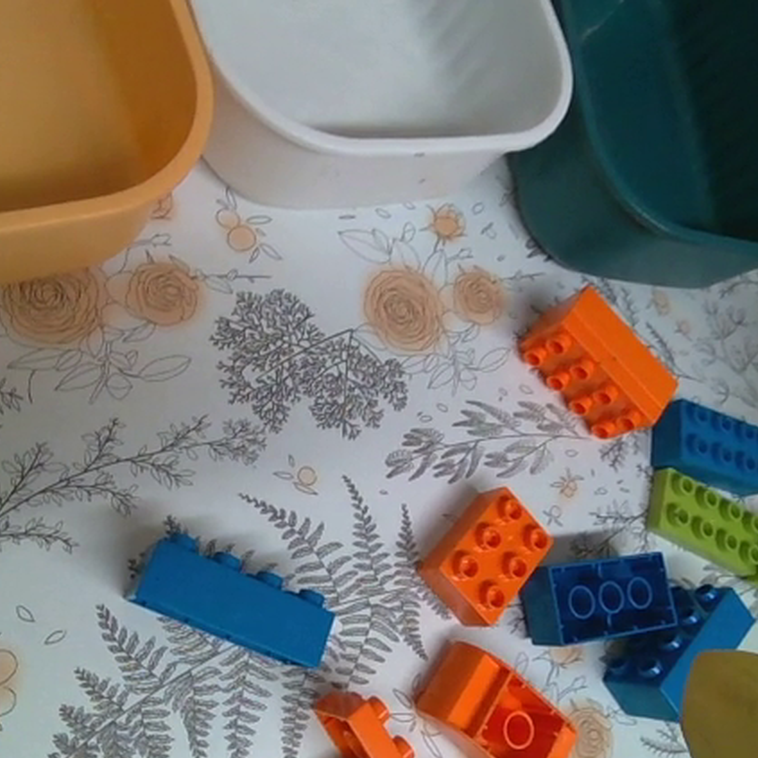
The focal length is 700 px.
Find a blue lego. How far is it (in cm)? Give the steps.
Position in the image: (248, 610)
Edges: (147, 564), (327, 637)
Apparent span = √((327 − 147)² + (637 − 564)²) = 194 px
Actual span ≈ 6.3 cm
Distance = focal length × actual span / apparent span = 700 × 6.3 / 194 = 22.7 cm
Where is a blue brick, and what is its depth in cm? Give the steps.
Position in the image: (724, 452)
Edges: (706, 482), (727, 416)
Apparent span = √((727 − 706)² + (482 − 416)²) = 69 px
Actual span ≈ 3.4 cm
Distance = focal length × actual span / apparent span = 700 × 3.4 / 69 = 34.5 cm
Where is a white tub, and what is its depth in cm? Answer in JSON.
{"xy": [359, 103], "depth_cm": 32.7}
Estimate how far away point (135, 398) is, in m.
0.257
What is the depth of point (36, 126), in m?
0.263
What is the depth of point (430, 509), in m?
0.292
